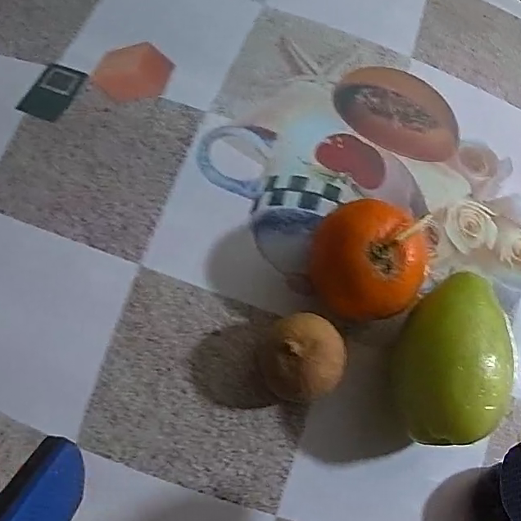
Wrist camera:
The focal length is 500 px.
<question>the depth at the green fruit (inches)? Format: JSON</question>
<answer>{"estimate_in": 5.3}</answer>
<question>Set the gripper width for the brown longan: how wide is it (inches)? Format: JSON</question>
<answer>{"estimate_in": 0.9}</answer>
<question>Distance of the green fruit at (456, 360) relative to the brown longan at (303, 356) (inches)? Format: JSON</question>
<answer>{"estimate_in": 1.7}</answer>
